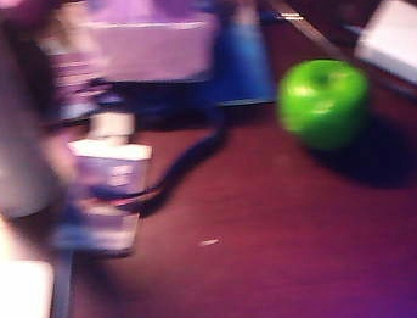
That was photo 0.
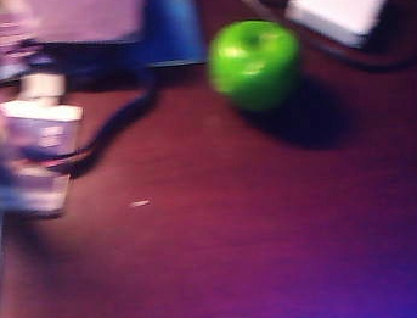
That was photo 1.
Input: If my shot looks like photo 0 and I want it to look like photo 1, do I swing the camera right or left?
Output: right
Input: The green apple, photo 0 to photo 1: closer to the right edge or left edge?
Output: left edge
